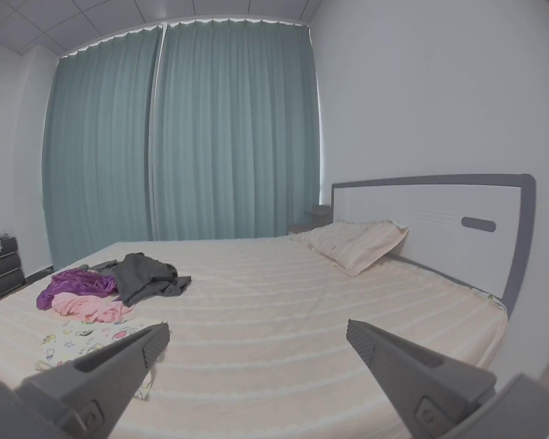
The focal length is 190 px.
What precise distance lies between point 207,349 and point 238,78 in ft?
7.249

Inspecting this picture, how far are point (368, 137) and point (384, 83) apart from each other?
36.9 cm

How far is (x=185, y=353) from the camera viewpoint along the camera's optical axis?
1.103 ft

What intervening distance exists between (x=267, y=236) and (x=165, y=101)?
173.8 centimetres

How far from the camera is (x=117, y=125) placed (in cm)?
145.3

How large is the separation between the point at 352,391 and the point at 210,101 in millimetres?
2183

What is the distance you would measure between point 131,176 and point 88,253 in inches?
41.78

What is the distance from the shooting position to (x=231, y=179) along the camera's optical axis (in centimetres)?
179.5

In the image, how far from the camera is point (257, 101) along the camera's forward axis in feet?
5.748

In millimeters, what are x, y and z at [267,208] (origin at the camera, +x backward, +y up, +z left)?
(-1915, 115, 71)

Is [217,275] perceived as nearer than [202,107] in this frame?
Yes

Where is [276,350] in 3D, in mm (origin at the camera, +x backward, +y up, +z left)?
(-375, -297, -11)

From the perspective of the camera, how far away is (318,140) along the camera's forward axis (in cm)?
195.7

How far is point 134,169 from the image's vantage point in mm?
1556

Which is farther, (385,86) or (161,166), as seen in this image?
(161,166)

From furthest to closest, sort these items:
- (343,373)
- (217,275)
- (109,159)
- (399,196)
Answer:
(109,159), (399,196), (217,275), (343,373)

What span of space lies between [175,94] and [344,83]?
1.585 metres

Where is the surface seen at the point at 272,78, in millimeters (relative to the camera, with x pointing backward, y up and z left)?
(-1761, 1500, -12)

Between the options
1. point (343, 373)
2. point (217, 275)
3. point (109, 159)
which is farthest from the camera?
point (109, 159)

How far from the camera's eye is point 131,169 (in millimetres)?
1549

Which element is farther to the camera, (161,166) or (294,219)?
(294,219)

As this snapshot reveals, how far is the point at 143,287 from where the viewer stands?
0.562 meters

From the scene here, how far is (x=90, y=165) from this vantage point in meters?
1.422
